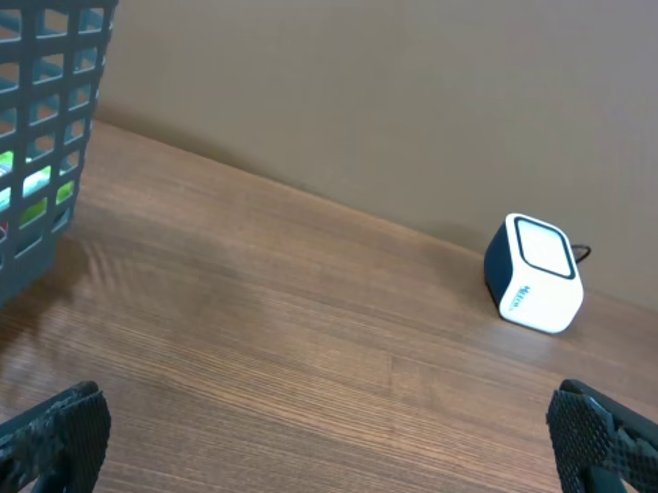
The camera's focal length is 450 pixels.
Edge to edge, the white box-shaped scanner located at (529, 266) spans 115 mm.
